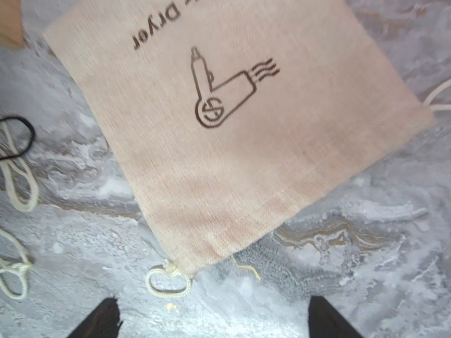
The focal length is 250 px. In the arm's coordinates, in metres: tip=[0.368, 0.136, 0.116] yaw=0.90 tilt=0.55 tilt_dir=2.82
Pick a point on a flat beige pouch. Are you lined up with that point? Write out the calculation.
Flat beige pouch: at (237, 109)
Spot straight below the gripper: (235, 250)
Gap right in the image ≈ 0.001 m
Gap up in the image ≈ 0.102 m
Image right, in the arm's axes = (cos(yaw), sin(yaw)) = (cos(0.90), sin(0.90)) = (0.622, 0.783)
Image up, in the arm's axes = (-sin(yaw), cos(yaw)) = (-0.783, 0.622)
Move = gap right × image right + gap up × image up = 0.001 × (0.622, 0.783) + 0.102 × (-0.783, 0.622) = (-0.079, 0.064) m
Target = tip + move = (0.368, 0.136) + (-0.079, 0.064) = (0.289, 0.200) m
Distance to move = √((-0.079)² + 0.064²) = 0.102 m
Lined up (within 0.02 m)? 0.102 ≥ 0.02, so no
